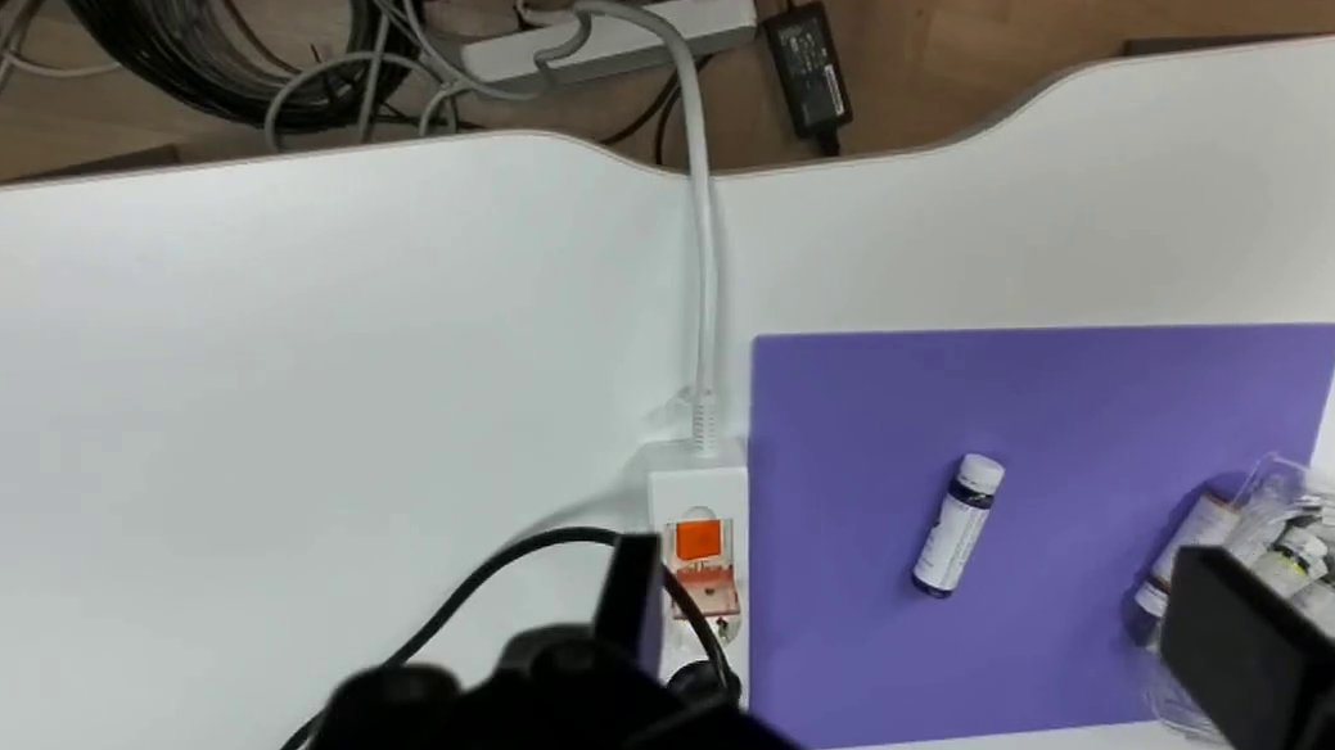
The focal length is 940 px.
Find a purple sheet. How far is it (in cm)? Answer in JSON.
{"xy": [1118, 412], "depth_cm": 51.0}
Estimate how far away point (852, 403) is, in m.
0.485
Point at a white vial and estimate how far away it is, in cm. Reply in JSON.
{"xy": [964, 511], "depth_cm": 49.1}
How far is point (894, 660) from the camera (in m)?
0.554
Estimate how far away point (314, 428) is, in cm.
44.5
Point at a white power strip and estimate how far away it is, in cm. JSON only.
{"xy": [621, 49], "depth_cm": 113.7}
